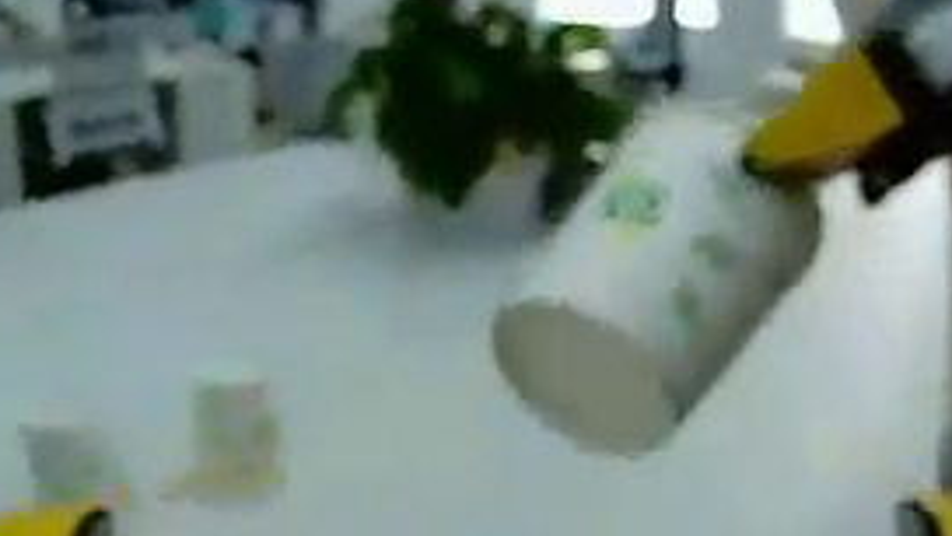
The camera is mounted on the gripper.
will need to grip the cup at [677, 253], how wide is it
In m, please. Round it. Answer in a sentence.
The estimated width of the cup at [677, 253] is 0.05 m.
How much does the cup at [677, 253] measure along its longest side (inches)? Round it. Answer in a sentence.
Measured end to end, the cup at [677, 253] is approximately 3 in.
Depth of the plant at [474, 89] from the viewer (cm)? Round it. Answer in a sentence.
The plant at [474, 89] lies at roughly 80 cm from the camera.
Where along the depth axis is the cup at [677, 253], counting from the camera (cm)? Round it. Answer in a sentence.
From the viewpoint of this photo, the cup at [677, 253] is 17 cm away.
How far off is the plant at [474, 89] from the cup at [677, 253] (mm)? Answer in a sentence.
The Euclidean distance from the cup at [677, 253] to the plant at [474, 89] measures 646 mm.
